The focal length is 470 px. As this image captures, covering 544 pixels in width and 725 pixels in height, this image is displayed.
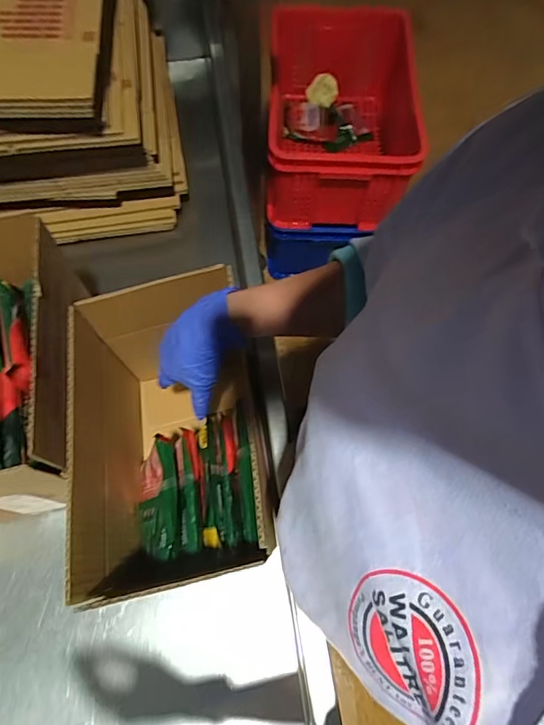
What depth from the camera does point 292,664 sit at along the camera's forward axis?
55.9 centimetres

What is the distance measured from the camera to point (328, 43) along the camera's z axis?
1185mm

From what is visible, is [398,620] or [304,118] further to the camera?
[304,118]

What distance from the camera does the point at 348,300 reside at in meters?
0.42

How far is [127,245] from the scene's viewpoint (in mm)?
787

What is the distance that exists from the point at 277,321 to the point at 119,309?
17.1 cm

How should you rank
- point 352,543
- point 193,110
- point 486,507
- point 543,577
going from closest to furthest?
point 543,577 → point 486,507 → point 352,543 → point 193,110

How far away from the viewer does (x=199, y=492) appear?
49.6 centimetres

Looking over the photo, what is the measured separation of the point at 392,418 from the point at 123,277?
702 mm

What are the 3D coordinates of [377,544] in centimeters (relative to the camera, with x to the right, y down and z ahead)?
(5.4, 9.4, 24.1)

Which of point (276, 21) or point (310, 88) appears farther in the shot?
point (310, 88)

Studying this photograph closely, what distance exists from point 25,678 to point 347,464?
21.23 inches

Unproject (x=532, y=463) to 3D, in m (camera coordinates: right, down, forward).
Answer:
(0.100, 0.039, 0.180)

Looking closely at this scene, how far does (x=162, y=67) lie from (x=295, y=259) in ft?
2.11

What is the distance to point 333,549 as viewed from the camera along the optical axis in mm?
268

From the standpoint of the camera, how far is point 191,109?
0.96 meters

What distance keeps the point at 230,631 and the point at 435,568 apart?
44.5cm

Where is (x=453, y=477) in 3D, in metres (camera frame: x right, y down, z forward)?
(0.083, 0.052, 0.213)

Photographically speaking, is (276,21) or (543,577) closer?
(543,577)

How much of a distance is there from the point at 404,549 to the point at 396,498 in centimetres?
2.4

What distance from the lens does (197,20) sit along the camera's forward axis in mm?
849

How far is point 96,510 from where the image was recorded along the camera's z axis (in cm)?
46.4

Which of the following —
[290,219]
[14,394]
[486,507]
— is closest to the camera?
[486,507]
